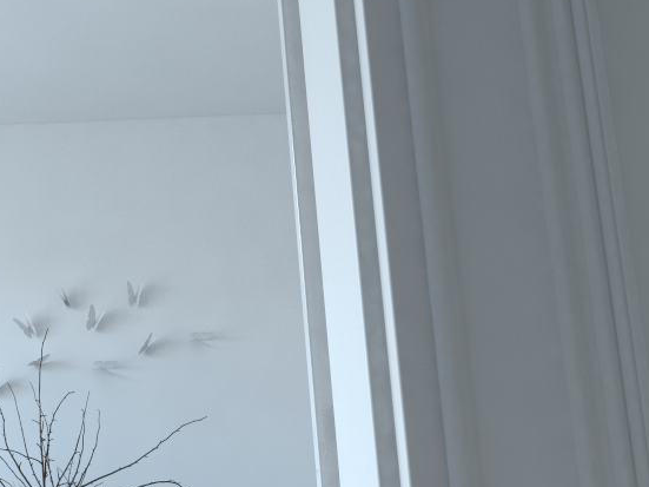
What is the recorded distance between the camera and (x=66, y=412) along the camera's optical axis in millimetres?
4604

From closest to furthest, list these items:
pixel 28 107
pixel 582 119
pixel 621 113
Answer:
pixel 582 119
pixel 621 113
pixel 28 107

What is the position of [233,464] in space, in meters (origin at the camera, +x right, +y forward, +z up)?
(-0.41, 4.62, -0.99)

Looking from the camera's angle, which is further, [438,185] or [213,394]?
[213,394]

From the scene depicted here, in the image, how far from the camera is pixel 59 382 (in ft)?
15.2

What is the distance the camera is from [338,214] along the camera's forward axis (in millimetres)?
854

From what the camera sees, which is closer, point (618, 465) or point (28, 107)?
point (618, 465)

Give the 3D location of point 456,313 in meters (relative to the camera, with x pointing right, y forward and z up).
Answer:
(0.09, 0.72, -0.05)

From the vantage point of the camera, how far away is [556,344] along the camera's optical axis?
0.72m

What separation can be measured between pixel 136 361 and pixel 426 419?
13.5 feet

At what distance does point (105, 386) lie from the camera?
183 inches

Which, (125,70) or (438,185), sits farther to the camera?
(125,70)

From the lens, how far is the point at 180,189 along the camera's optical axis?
4952 millimetres

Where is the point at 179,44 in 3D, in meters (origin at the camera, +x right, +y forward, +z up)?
(-0.59, 4.35, 0.81)

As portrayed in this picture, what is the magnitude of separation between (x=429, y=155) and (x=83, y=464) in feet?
13.4

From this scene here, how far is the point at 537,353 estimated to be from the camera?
28.4 inches

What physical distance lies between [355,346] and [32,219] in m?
4.27

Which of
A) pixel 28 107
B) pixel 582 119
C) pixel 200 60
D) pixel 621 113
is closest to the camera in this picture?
pixel 582 119

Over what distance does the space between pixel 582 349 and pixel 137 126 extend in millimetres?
4467

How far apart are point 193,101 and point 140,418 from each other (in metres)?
1.47

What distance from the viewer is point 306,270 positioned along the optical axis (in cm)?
104

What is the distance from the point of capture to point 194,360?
4.73m

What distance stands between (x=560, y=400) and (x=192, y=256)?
4226 mm
